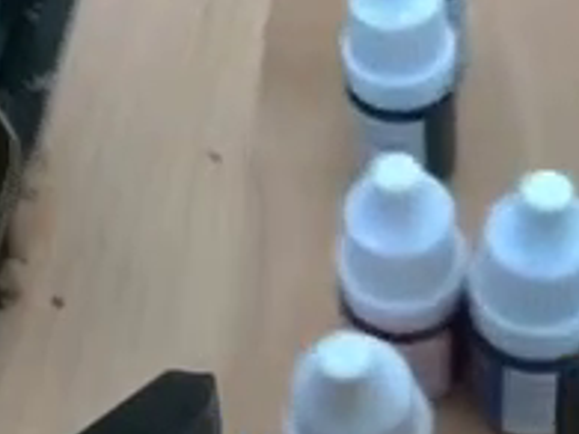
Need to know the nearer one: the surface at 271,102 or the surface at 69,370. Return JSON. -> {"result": "surface at 69,370"}
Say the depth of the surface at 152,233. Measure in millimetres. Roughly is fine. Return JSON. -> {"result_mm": 177}
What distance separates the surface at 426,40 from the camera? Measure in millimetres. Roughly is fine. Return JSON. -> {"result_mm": 146}
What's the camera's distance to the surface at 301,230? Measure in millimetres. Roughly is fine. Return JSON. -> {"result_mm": 173}
